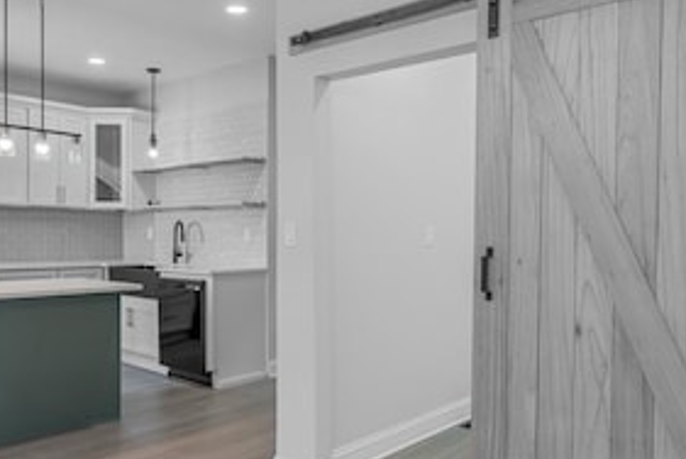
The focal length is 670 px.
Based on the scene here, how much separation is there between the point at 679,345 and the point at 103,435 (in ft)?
10.6

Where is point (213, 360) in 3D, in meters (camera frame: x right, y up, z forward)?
(-1.06, -1.05, 5.25)

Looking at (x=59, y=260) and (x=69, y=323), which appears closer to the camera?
(x=69, y=323)

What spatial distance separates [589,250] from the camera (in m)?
2.31

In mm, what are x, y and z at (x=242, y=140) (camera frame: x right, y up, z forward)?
(-958, 821, 6149)

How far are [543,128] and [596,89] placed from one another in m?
0.21

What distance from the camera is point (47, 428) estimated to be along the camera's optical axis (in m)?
3.92

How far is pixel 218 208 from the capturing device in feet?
20.7

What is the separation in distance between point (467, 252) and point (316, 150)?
1705mm

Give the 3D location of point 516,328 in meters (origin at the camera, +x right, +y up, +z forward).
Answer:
(0.61, -0.36, 2.49)

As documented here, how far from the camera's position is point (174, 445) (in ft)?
12.6

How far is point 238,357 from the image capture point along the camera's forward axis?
547cm

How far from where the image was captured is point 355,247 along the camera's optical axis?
11.5ft

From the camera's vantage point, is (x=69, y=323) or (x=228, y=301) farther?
(x=228, y=301)

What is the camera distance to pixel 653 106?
7.22 feet

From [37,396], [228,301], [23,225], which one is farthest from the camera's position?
[23,225]

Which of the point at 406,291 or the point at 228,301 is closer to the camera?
the point at 406,291

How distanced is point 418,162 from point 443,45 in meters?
1.24

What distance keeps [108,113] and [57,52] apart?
3.48ft

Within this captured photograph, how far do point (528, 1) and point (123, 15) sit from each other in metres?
3.28

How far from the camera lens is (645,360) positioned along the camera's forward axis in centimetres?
220

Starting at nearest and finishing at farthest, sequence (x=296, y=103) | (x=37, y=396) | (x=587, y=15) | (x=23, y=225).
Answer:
(x=587, y=15), (x=296, y=103), (x=37, y=396), (x=23, y=225)

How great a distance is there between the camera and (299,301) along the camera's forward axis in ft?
10.6
